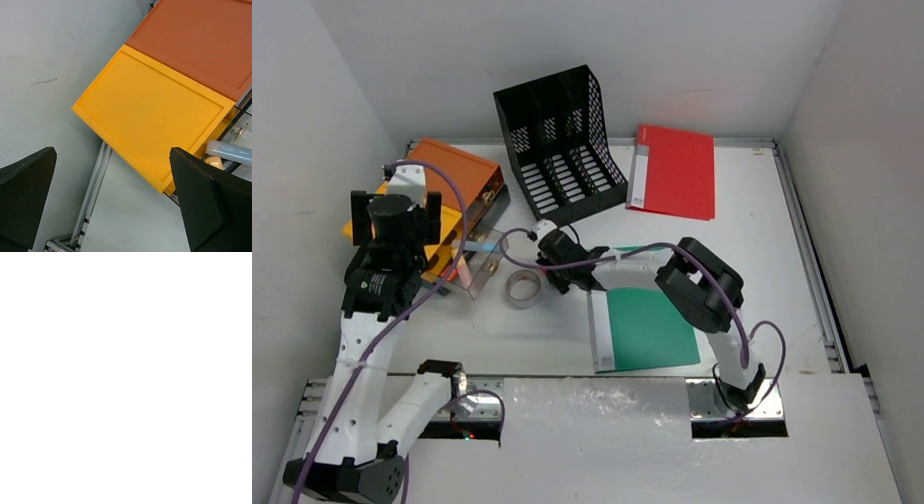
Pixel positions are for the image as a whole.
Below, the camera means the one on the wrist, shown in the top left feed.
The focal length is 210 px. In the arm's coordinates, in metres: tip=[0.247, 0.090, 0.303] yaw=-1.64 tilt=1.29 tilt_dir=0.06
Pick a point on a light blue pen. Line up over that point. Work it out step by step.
Light blue pen: pixel (247, 156)
Spot straight below the gripper: (161, 179)
Gap right in the picture ~ 0.115 m
Gap up in the picture ~ 0.030 m
Picture right, in the arm's axes = (cos(yaw), sin(yaw)) = (cos(-1.64), sin(-1.64)) = (-0.069, -0.998)
Picture up, in the arm's axes = (-sin(yaw), cos(yaw)) = (0.998, -0.069)
Move = gap right * picture right + gap up * picture up = 0.115 * (-0.069, -0.998) + 0.030 * (0.998, -0.069) = (0.022, -0.117) m
New position = tip + move = (0.247, 0.090) + (0.022, -0.117) = (0.269, -0.027) m
Distance to move = sqrt(0.022**2 + (-0.117)**2) = 0.119 m
Lined up before moving (within 0.02 m)? 0.119 >= 0.02, so no
